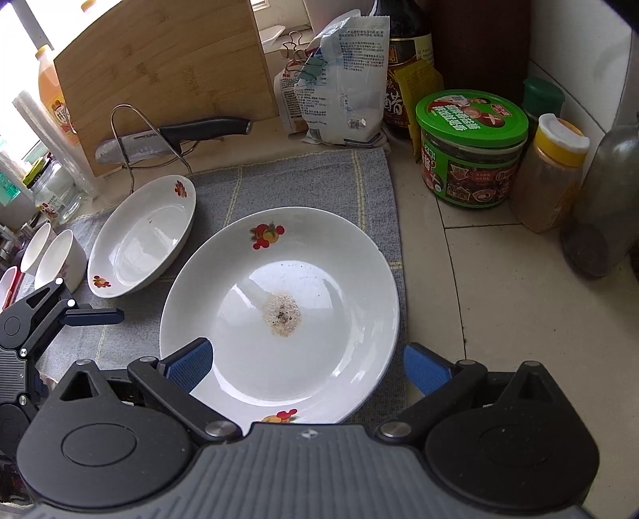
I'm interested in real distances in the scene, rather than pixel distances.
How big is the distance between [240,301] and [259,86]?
246 mm

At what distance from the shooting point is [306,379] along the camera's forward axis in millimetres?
195

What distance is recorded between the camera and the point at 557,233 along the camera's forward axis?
0.203 metres

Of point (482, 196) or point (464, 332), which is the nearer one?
point (464, 332)

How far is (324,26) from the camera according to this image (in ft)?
0.934

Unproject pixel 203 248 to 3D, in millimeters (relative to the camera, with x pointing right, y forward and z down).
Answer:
(-91, 241, -20)

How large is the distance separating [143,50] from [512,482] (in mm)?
474

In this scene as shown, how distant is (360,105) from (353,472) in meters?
0.311

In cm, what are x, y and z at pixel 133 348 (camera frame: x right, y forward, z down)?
(-18.4, 26.1, 7.9)

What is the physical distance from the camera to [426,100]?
22.3 centimetres

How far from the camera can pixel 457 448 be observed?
4.5 cm

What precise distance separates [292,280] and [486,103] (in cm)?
23.6

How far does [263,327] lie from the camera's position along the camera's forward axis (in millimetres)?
227

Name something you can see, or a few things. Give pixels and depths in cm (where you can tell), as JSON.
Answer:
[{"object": "salt bag", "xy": [340, 92], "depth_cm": 27.1}, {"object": "bamboo board", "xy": [160, 68], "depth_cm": 27.8}, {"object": "green-lidded jar", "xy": [471, 148], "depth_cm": 18.5}, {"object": "spice jar", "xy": [555, 176], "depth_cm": 16.1}, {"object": "wire rack", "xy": [155, 129]}]

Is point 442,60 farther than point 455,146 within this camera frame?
Yes

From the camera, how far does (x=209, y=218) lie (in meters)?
0.325

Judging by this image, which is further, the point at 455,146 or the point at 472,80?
the point at 472,80

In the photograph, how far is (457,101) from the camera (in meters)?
0.212
